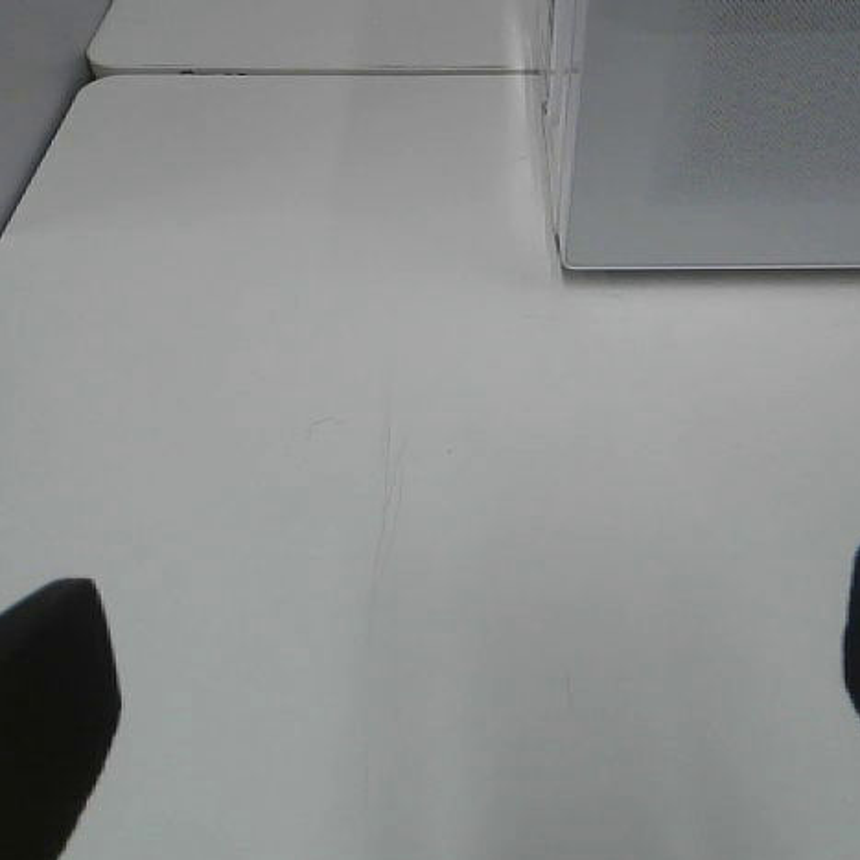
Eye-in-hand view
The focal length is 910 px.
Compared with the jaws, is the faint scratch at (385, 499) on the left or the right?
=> Left.
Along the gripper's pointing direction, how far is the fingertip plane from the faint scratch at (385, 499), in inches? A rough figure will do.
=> Roughly 12 inches.
